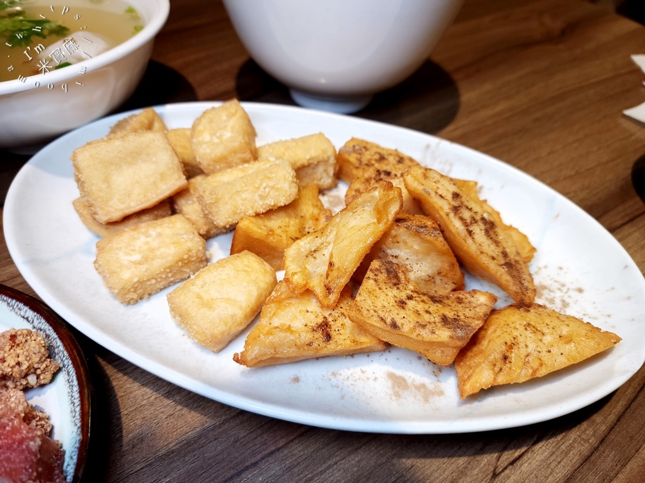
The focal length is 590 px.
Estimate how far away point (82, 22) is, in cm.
33.2
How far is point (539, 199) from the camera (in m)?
0.299
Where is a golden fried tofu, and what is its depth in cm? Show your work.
Pixel: (526, 347)
Opposite edges: (455, 365), (617, 336)
Size in the image = √((617 - 455)² + (365 - 336)²) = 165 px
True size ≈ 6.4 cm
Depth = focal length · true size / size in the image = 590 · 6.4 / 165 = 22.9 cm
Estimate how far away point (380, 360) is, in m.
0.239
